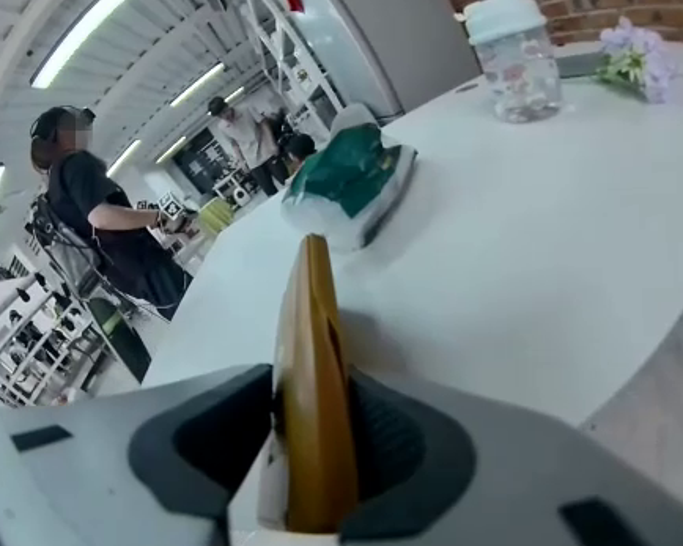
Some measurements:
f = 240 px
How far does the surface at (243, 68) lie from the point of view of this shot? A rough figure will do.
Around 146 in

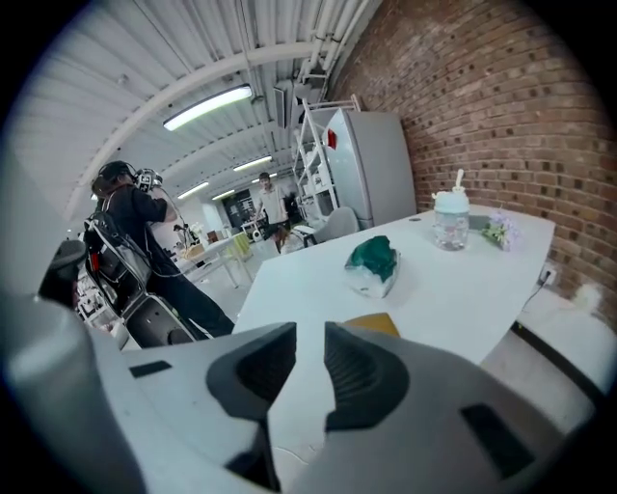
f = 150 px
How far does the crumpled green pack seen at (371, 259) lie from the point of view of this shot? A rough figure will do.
Around 11 in

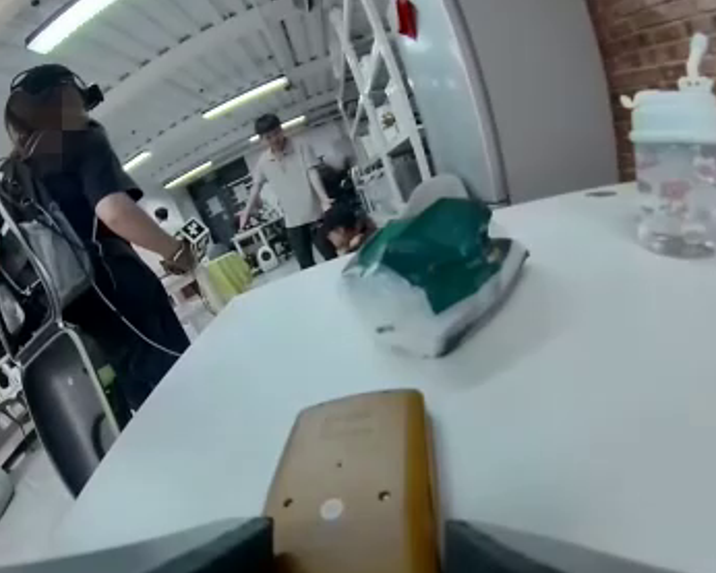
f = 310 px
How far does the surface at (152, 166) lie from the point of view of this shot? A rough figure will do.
Around 206 in

